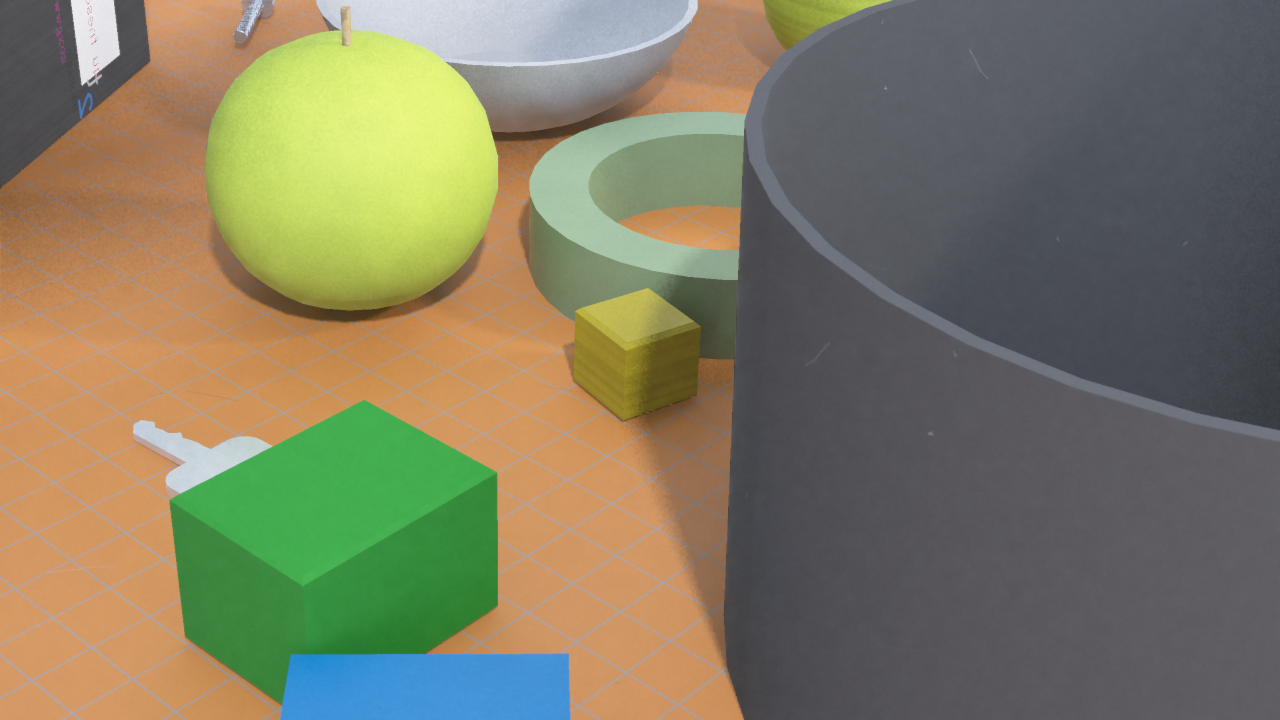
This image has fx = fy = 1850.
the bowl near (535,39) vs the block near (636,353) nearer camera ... the block
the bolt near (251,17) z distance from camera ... 67 cm
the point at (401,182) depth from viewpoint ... 46 cm
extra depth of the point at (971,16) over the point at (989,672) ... 11 cm
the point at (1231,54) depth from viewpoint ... 42 cm
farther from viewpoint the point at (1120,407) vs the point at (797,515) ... the point at (797,515)
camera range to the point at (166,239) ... 54 cm
